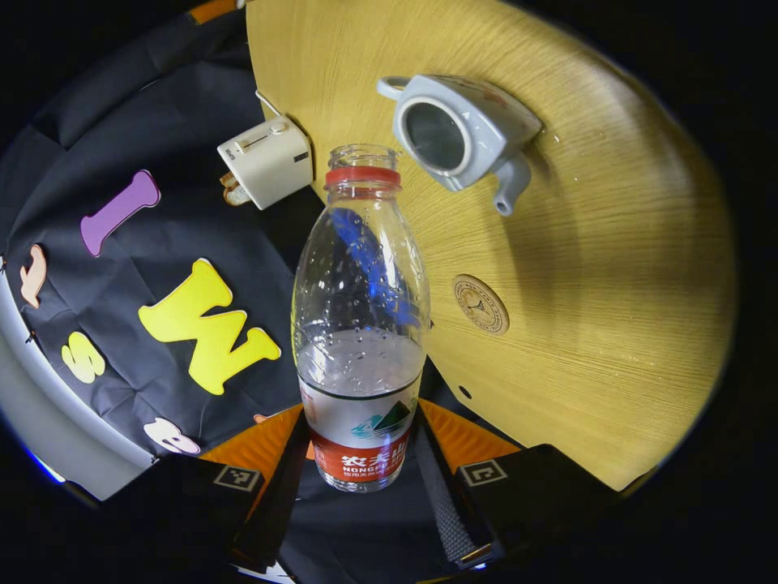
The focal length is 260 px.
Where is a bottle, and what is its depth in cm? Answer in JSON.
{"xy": [361, 282], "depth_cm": 8.5}
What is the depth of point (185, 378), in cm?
60.6
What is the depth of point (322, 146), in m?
0.365
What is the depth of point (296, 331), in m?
0.097
